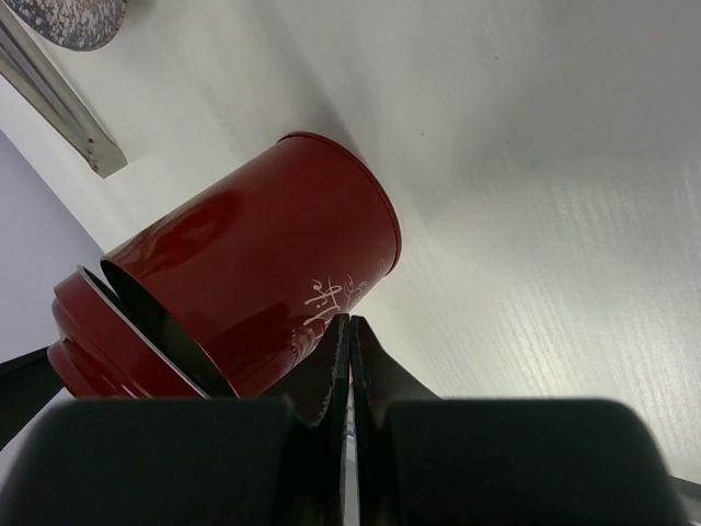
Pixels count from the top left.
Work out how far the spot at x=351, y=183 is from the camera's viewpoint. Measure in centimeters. 17.7 cm
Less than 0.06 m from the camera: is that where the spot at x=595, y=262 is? no
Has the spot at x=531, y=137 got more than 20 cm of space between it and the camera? no
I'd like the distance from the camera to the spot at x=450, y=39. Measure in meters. 0.125 m
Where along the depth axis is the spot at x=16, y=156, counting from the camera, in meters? 0.688 m
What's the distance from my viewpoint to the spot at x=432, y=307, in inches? 8.4 in
